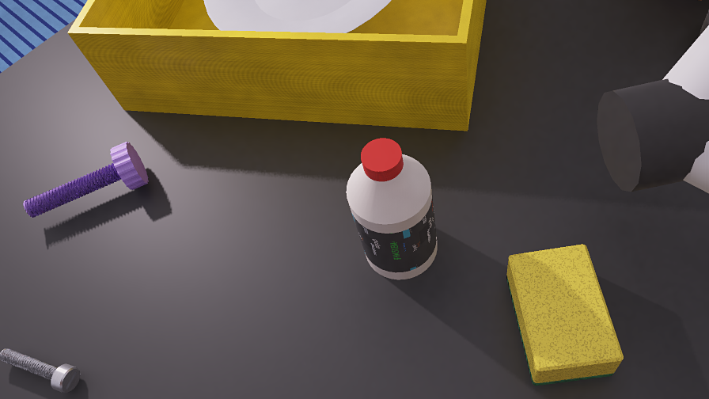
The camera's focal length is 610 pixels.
Query: I'm trying to tell which is farther from the camera, the bolt at [94, 181] or the sponge at [562, 316]. Answer in JSON.
Result: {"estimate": "bolt"}
Query: Please compute the straight-line distance between the bottle at [393, 210] and pixel [472, 26]. Report lengths in inches. Roughly is fine. Answer in JSON.
Result: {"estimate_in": 9}
Query: Q: distance between pixel [548, 0] and pixel [593, 119] in inches? Roughly is fine. Answer in JSON.
Result: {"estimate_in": 7}
Query: Work out how far the bolt at [94, 181] is from pixel [255, 81]. Report lengths in inches. Roughly is fine. Answer in JSON.
Result: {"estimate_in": 8}
Query: Could you figure out which of the bottle at [393, 210] and pixel [39, 183] is farther away? Answer in JSON.
Result: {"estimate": "pixel [39, 183]"}
Query: distance camera pixel [548, 0]
Report lengths in inches. Roughly is fine. Answer in JSON.
Result: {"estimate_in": 28}
